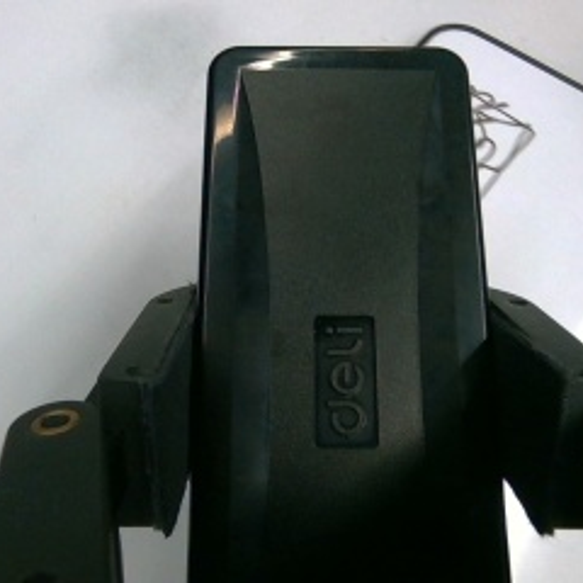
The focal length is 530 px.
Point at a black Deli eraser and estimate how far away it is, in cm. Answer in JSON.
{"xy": [348, 477], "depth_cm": 7.3}
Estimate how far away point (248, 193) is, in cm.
8.2
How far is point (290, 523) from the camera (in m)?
0.072
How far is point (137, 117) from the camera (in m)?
0.219
